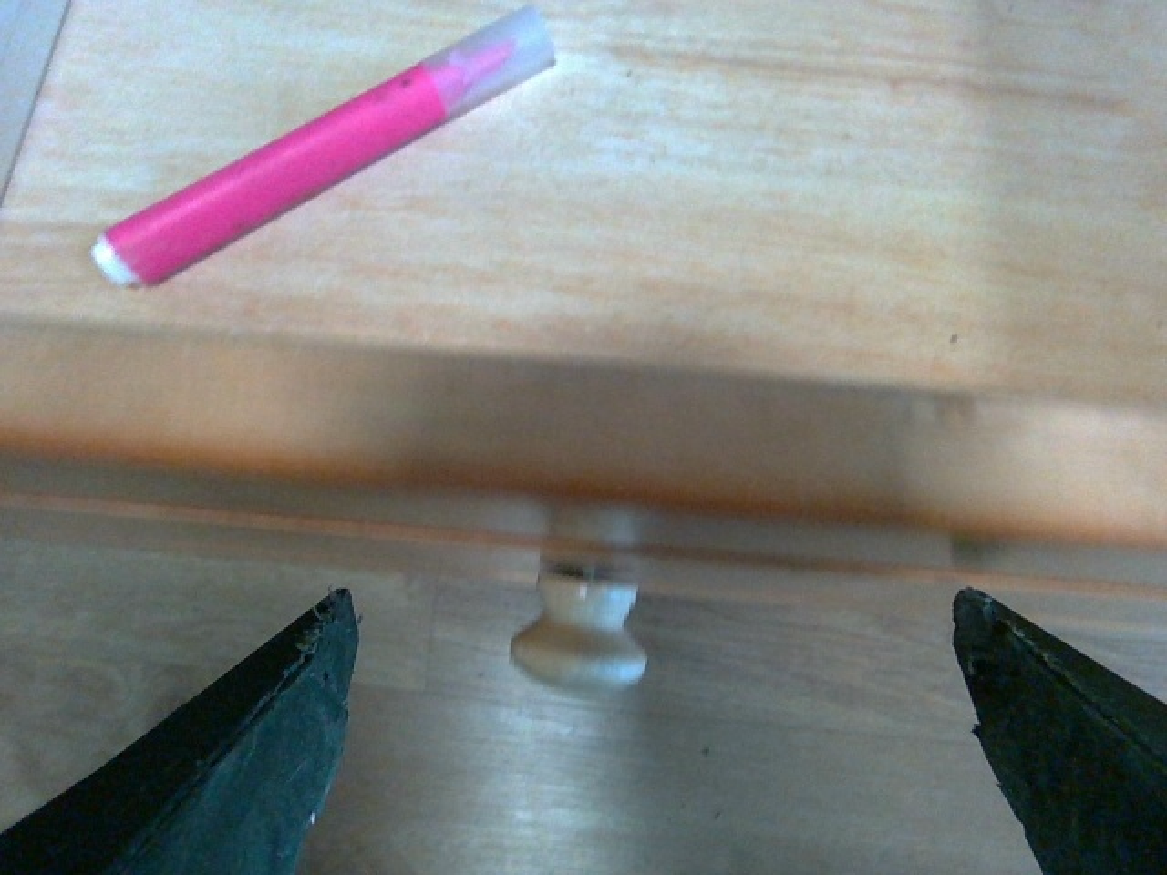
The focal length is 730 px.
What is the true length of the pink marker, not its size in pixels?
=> around 130 mm
